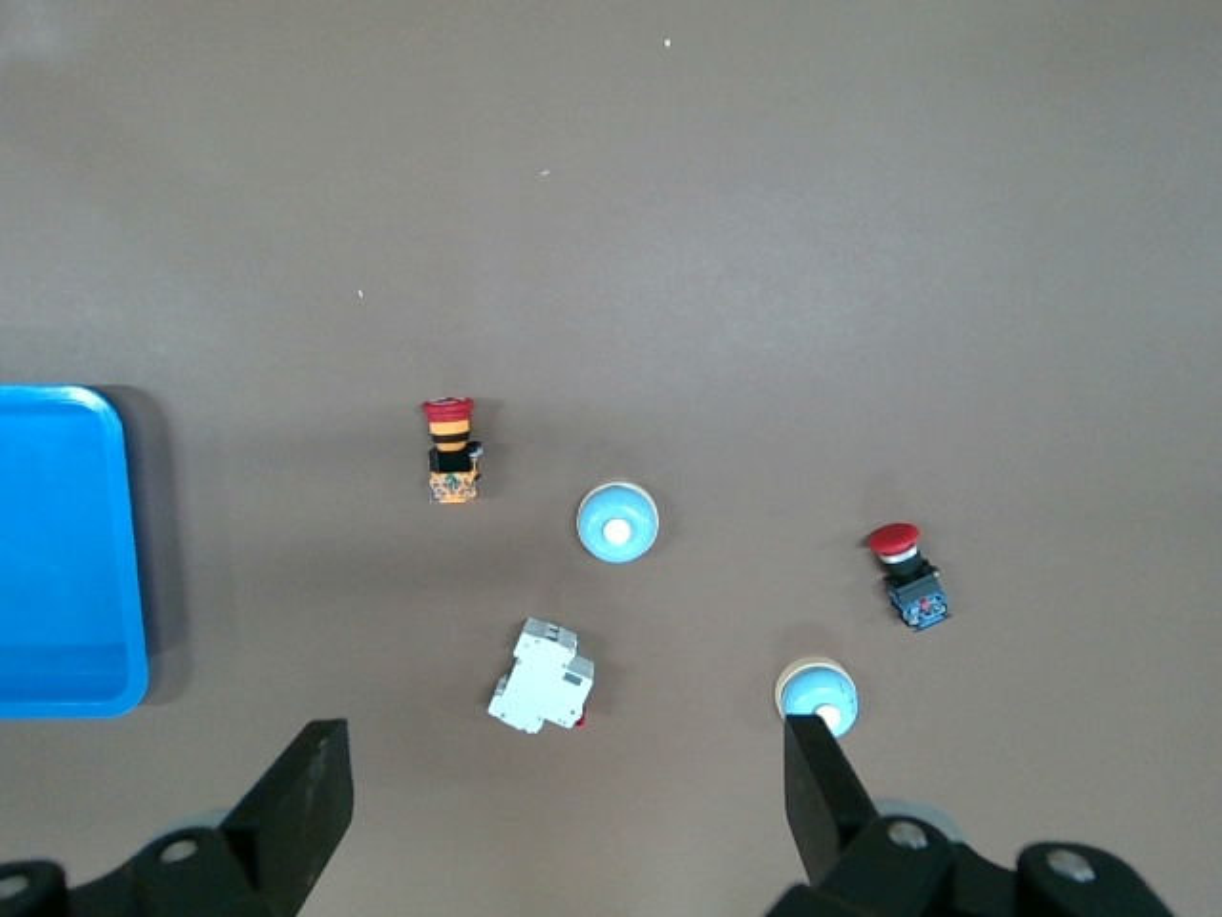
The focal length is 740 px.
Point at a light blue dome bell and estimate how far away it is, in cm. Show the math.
Position in the image: (617, 514)
Opposite edges: (577, 522), (657, 522)
Size in the image = 657 - 577 = 80 px
Actual size ~ 6.1 cm
Distance = focal length * actual size / size in the image = 740 * 6.1 / 80 = 56.4 cm
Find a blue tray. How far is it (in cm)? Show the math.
Position in the image: (73, 660)
Opposite edges: (74, 386), (74, 717)
Size in the image = 717 - 386 = 331 px
Actual size ~ 26.4 cm
Distance = focal length * actual size / size in the image = 740 * 26.4 / 331 = 59.0 cm
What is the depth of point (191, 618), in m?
0.602
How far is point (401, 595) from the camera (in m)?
0.598
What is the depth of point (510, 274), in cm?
55.9
